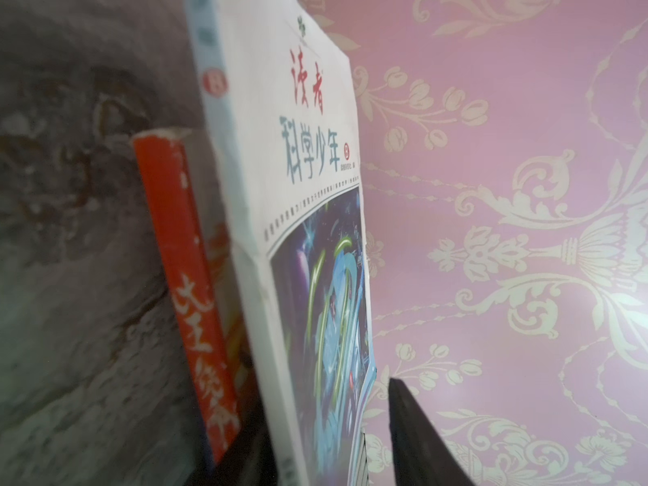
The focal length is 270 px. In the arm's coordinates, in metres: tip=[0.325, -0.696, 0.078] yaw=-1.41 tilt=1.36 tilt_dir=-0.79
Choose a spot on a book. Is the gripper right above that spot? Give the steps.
Book: pixel (274, 73)
Spot straight below the gripper: (315, 390)
Error right in the picture ≈ -0.035 m
Error up in the picture ≈ 0.090 m
Picture right, in the arm's axes = (cos(yaw), sin(yaw)) = (cos(-1.41), sin(-1.41)) = (0.160, -0.987)
Picture up, in the arm's axes = (-sin(yaw), cos(yaw)) = (0.987, 0.160)
Move = error right · picture right + error up · picture up = -0.035 · (0.160, -0.987) + 0.090 · (0.987, 0.160) = (0.083, 0.049) m
Goal = tip + move = (0.325, -0.696) + (0.083, 0.049) = (0.408, -0.647) m
Distance to move = √(0.083² + 0.049²) = 0.096 m
Lined up (within 0.02 m)? 0.096 ≥ 0.02, so no
